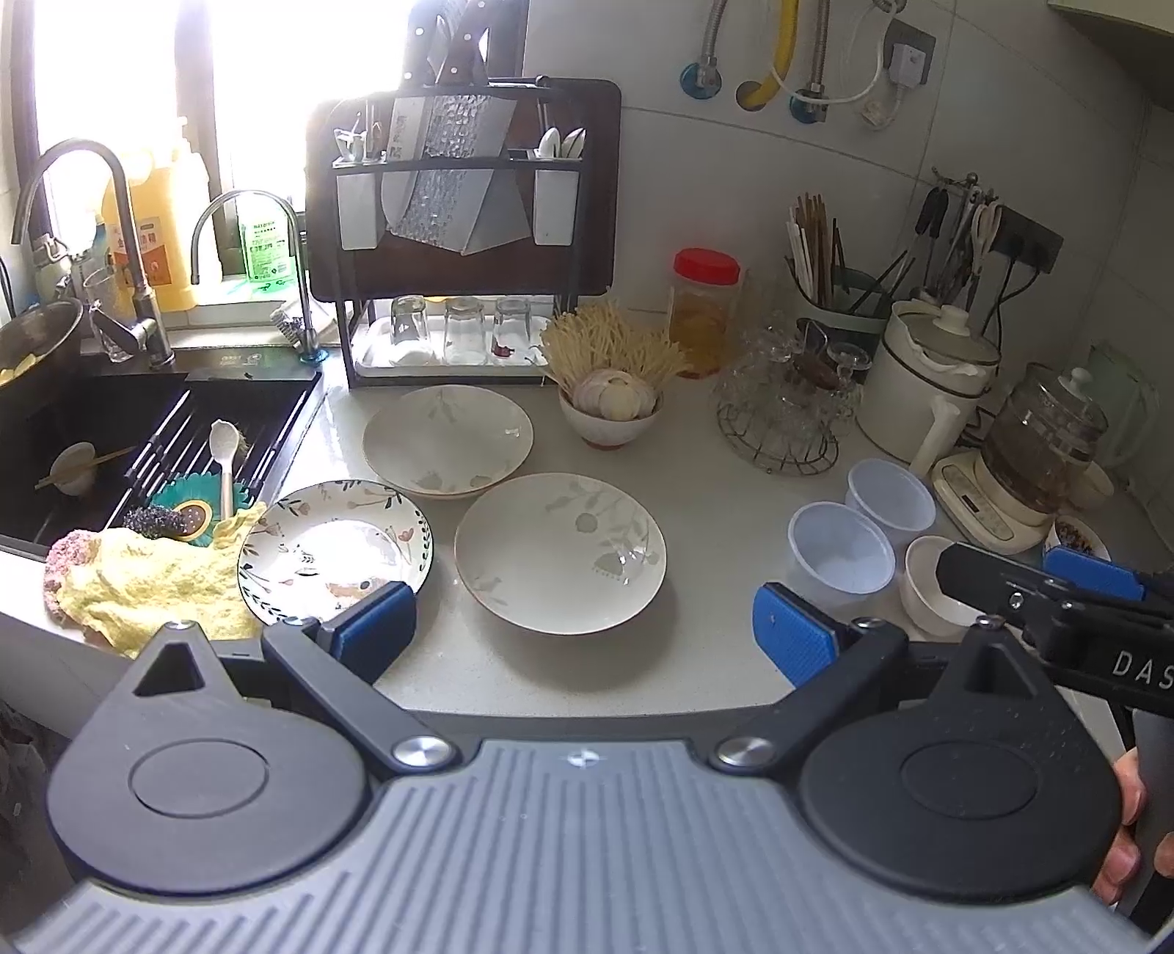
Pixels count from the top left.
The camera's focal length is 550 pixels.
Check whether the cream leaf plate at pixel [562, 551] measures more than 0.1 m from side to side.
yes
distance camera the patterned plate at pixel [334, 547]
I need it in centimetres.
The camera is 47.4 cm from the patterned plate at pixel [334, 547].
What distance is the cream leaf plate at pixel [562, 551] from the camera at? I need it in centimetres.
Looks like 50.9 cm.
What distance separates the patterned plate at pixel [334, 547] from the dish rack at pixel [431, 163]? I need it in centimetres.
My estimate is 40.5 cm.
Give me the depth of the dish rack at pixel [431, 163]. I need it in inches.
It's about 20.1 in away.
